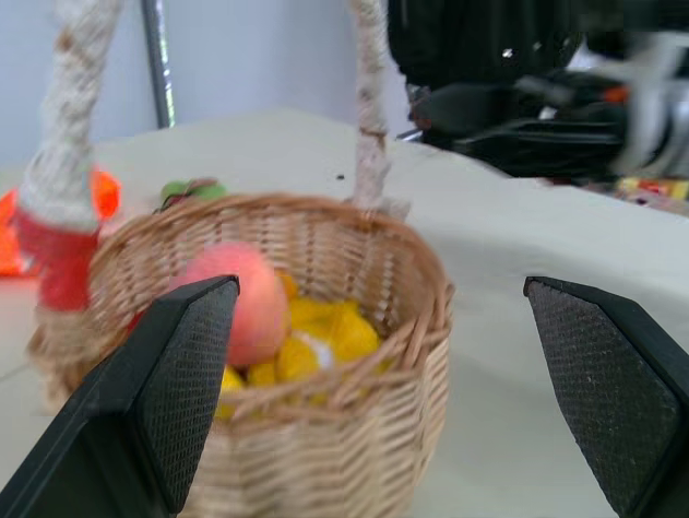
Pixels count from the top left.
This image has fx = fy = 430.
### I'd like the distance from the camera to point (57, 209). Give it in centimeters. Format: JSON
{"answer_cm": 12.3}

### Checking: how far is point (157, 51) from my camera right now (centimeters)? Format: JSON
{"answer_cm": 89.6}

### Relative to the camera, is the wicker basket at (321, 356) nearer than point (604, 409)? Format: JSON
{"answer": false}

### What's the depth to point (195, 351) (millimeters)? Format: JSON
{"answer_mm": 77}

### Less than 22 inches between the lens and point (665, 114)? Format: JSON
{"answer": true}

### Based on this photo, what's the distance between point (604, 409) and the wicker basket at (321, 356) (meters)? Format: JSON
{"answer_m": 0.170}

